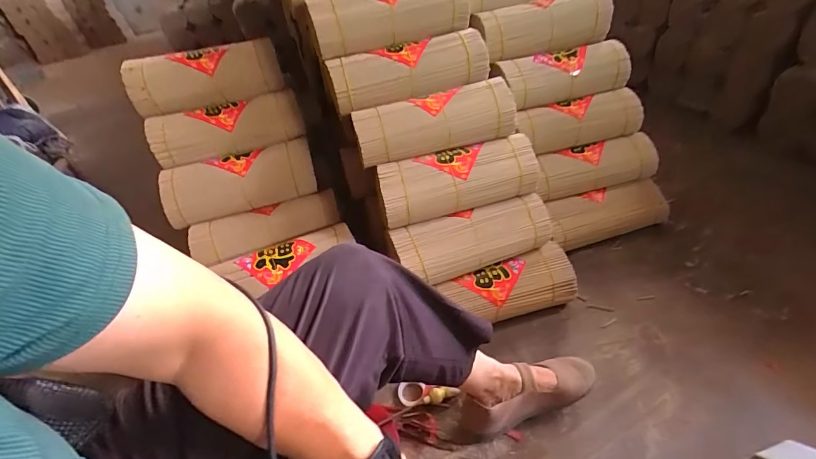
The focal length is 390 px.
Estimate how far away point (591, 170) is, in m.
0.91
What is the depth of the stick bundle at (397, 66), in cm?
79.0
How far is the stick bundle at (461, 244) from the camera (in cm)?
77.1
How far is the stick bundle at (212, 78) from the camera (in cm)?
83.8
